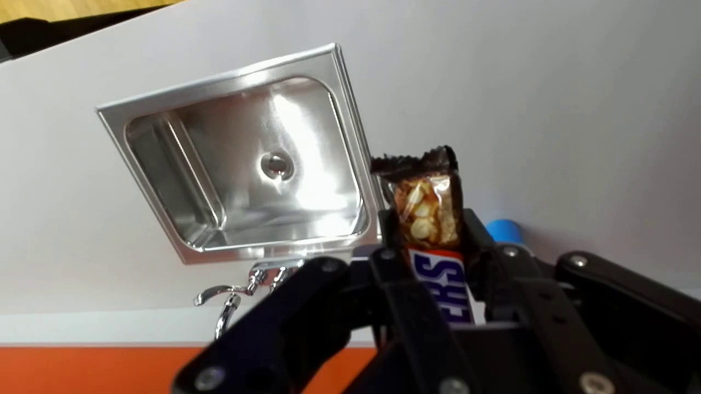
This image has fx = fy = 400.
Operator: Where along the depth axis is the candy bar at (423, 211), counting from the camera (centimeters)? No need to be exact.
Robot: 15 cm
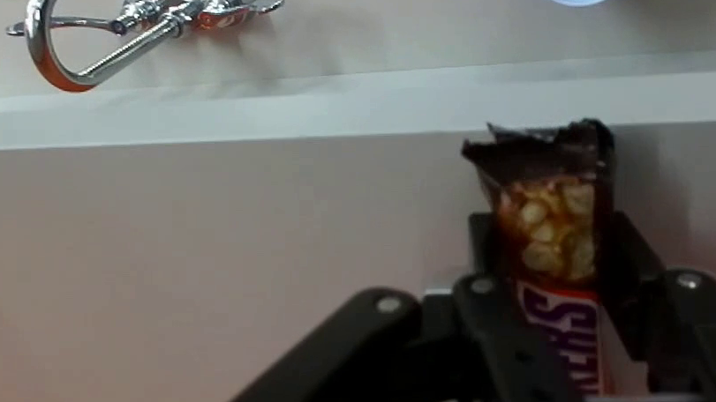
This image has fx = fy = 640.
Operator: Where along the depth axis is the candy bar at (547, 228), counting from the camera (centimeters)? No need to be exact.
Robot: 15 cm
